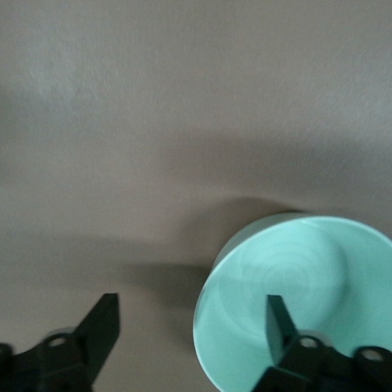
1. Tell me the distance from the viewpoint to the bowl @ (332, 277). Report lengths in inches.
The camera is 7.5 inches from the bowl @ (332, 277).
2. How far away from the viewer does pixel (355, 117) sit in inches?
Its depth is about 6.7 inches.
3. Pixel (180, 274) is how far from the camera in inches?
7.4 inches, roughly.
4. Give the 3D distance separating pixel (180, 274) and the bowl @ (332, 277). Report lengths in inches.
Roughly 3.7 inches.
